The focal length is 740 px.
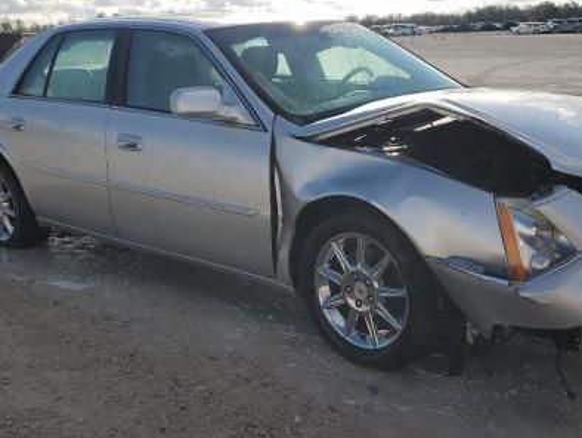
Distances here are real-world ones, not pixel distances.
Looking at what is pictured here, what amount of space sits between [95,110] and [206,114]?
1117mm

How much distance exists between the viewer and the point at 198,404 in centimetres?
328

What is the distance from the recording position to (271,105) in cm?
374

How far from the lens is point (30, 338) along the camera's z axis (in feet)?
13.0

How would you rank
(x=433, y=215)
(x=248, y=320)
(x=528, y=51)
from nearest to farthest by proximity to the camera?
(x=433, y=215), (x=248, y=320), (x=528, y=51)

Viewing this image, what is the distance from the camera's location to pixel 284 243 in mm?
3653

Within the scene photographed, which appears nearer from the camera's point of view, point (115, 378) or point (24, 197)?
point (115, 378)

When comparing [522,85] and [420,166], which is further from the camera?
[522,85]

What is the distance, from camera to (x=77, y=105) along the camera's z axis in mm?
4644

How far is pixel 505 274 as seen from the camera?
114 inches

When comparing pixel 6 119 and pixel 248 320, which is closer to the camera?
pixel 248 320

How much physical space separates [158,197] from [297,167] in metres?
0.99

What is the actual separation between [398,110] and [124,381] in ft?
5.92

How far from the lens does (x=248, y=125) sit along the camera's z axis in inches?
147

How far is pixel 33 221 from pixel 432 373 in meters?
3.13

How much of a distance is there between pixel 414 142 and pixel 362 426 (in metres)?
1.31

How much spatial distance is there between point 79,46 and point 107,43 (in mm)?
344

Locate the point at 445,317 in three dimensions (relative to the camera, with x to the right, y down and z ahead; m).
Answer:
(0.66, 0.42, 3.16)

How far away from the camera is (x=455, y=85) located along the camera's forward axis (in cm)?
448

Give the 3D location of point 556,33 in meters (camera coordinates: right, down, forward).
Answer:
(26.35, -18.42, 72.47)

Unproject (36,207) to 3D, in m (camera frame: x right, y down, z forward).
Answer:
(-1.73, -0.08, 5.08)

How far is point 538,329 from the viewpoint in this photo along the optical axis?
2.91 m

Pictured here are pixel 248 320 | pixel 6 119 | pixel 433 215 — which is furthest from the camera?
pixel 6 119
